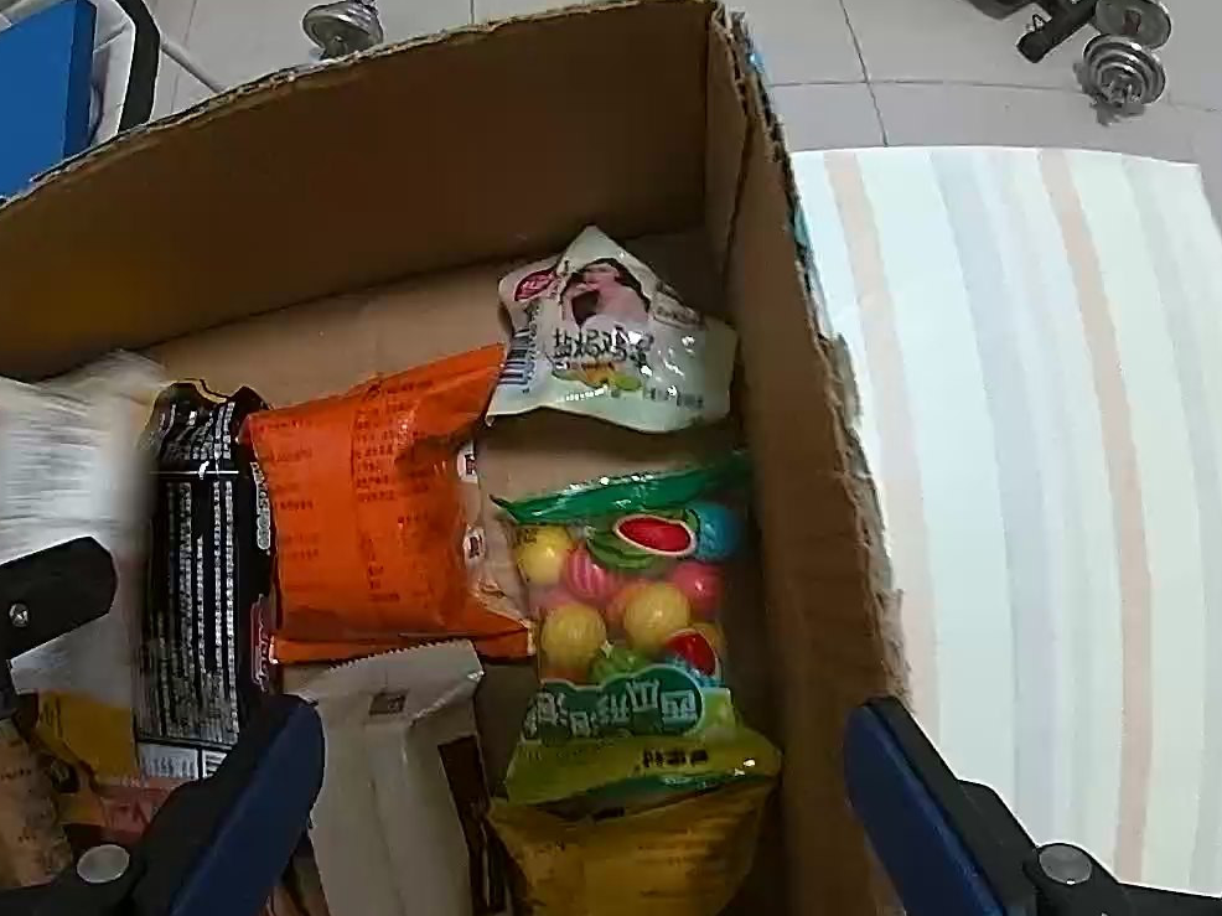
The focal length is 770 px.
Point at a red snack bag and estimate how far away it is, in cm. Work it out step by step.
Location: (376, 492)
Opposite edges: (373, 379), (398, 647)
Size in pixels = sqrt((398 - 373)^2 + (647 - 379)^2) = 269 px
Physical size ≈ 6.9 cm
Depth = focal length * physical size / size in pixels = 770 * 6.9 / 269 = 19.8 cm
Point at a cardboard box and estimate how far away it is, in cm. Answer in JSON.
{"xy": [321, 229], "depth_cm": 18.5}
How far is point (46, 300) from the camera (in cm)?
18.4
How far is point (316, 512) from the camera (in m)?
0.181
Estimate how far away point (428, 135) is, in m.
0.153
